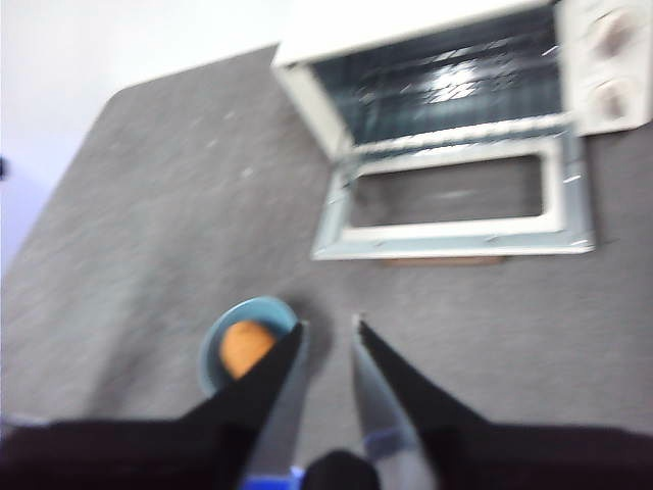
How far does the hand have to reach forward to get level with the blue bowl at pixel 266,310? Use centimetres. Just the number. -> 34.7
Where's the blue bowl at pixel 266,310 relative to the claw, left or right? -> left
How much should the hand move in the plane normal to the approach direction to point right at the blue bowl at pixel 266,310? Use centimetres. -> left: 7.6 and down: 18.9
